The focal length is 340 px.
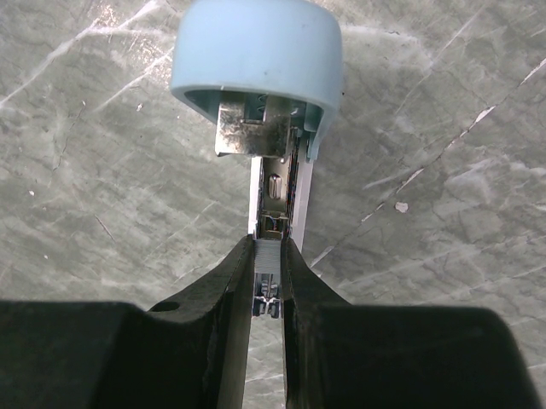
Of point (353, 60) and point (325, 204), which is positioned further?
point (325, 204)

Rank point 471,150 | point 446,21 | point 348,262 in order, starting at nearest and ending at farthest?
point 446,21 < point 471,150 < point 348,262

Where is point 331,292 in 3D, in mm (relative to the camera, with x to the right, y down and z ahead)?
(13, 23, 87)

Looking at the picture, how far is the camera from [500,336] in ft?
0.106

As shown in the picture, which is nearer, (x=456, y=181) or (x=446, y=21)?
(x=446, y=21)

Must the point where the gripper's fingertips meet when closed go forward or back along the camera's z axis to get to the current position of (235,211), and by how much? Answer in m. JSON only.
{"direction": "forward", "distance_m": 0.036}

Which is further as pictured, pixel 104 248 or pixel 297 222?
pixel 104 248

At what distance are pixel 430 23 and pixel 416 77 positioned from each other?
22 mm

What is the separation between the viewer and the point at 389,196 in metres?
0.173

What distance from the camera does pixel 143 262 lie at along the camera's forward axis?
20.6cm

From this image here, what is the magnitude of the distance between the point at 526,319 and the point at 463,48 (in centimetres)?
16.0

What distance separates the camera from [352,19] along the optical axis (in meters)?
0.142

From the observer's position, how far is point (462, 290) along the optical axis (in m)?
0.191

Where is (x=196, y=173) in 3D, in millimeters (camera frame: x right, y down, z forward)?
(-44, -16, 179)

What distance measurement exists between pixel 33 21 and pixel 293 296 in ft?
0.577

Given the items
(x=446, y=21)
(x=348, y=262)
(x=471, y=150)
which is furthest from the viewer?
(x=348, y=262)

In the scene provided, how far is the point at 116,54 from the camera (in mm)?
158

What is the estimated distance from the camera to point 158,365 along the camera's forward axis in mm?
43

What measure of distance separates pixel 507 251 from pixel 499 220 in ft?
0.067

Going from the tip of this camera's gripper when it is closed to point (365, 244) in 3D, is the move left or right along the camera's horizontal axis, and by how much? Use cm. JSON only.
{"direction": "right", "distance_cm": 5.3}

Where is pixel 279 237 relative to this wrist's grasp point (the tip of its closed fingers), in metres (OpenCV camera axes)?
(0.005, -0.002, 0.011)

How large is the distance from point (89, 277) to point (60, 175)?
0.069 meters

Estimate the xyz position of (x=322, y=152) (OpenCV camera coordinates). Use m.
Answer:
(0.021, -0.025, 0.167)

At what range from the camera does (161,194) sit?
0.610 ft

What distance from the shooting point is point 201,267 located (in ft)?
0.667

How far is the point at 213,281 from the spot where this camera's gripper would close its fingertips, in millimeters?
58

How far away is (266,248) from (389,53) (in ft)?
0.339
